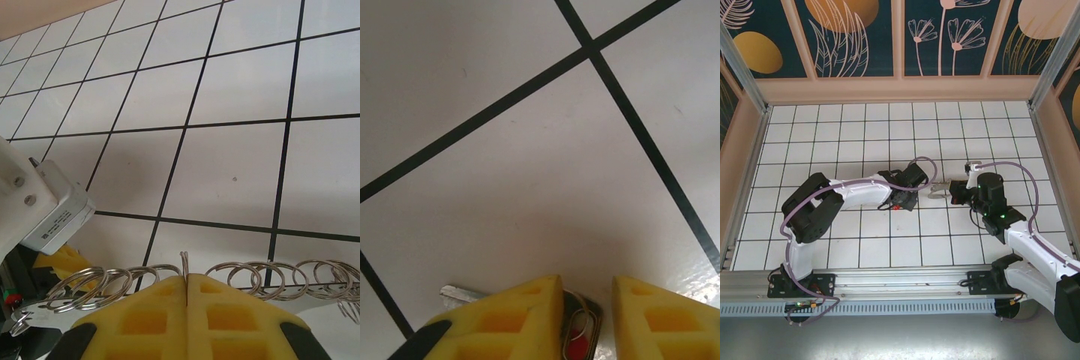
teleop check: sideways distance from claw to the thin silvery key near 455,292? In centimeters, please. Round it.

4 cm left

